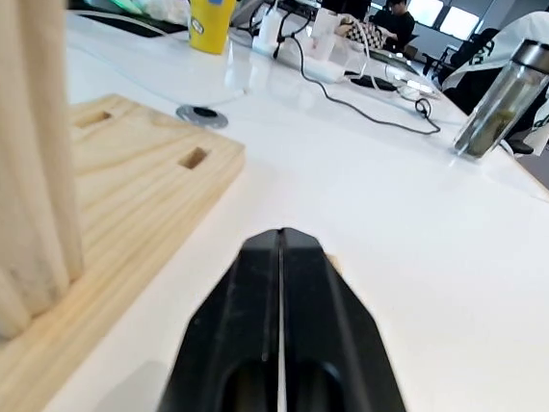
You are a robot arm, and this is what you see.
Input: Estimate the real-world distance between the spot at pixel 44,321 and the spot at pixel 87,203.
1. 4.1 cm
2. 6.9 cm
Output: 2
Input: Estimate how far from the lens the spot at pixel 143,278 is.
1. 8.2 cm
2. 14.6 cm
3. 2.6 cm
4. 4.6 cm
Output: 2
Input: For this image, determine the depth of the spot at pixel 152,358.
1. 21.6 cm
2. 6.9 cm
3. 12.2 cm
Output: 3
